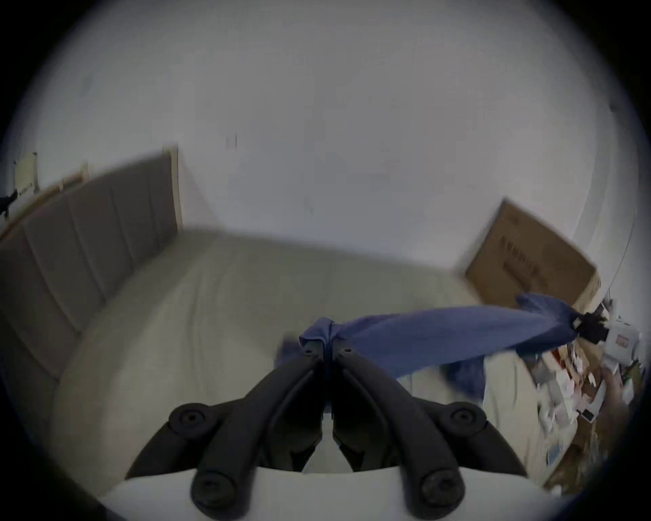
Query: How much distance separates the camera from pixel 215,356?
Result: Roughly 324 mm.
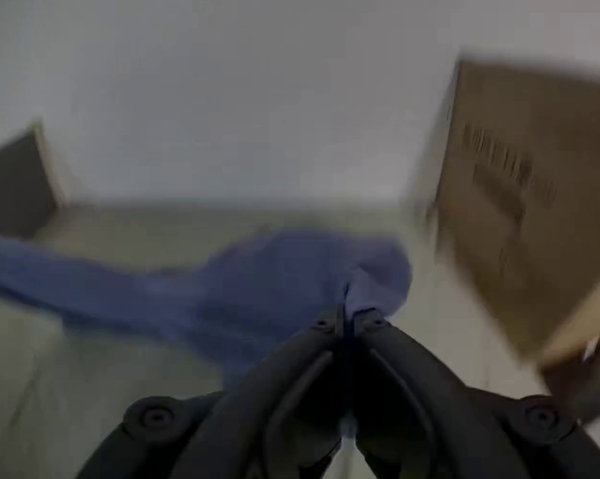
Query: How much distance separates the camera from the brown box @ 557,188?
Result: Roughly 272 mm.
